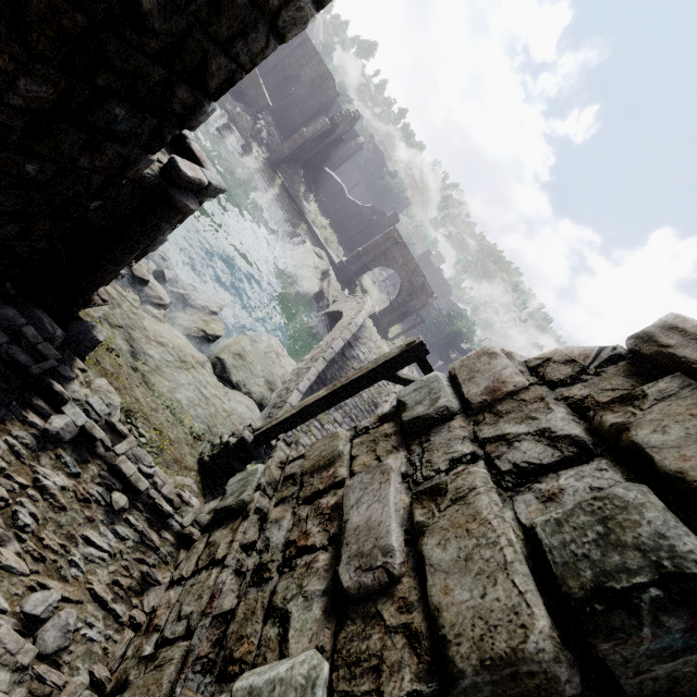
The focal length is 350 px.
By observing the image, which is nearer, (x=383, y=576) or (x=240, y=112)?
(x=383, y=576)

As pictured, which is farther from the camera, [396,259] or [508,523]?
[396,259]

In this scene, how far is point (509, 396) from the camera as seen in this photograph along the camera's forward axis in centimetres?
287

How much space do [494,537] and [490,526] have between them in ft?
0.23

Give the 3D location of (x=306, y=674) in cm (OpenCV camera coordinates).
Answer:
(-22, 173, 185)

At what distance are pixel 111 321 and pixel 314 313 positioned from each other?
1735 cm

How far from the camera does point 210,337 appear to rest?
10.4 meters

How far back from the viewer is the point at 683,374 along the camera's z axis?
2.01 metres

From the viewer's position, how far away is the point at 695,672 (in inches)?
54.5

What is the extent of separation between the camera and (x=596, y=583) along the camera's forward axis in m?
1.47

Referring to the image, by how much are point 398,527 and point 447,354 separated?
39905mm

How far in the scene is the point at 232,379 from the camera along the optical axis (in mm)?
10062

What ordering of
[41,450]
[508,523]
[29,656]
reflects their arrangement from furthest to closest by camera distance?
[41,450] → [29,656] → [508,523]

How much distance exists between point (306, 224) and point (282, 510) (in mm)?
29095

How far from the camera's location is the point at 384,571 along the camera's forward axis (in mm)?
2117

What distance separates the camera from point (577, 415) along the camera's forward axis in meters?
2.32

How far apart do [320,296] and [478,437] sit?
75.2 feet

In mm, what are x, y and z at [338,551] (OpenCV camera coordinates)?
(-73, 1439, 2469)

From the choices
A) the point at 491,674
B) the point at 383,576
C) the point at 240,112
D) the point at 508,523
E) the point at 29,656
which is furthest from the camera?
the point at 240,112

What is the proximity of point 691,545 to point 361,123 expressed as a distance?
260 ft

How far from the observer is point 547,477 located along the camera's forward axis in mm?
2078

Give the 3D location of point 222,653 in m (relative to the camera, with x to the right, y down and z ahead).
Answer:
(-0.86, 2.10, 2.40)

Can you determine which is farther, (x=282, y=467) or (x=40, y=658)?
(x=282, y=467)
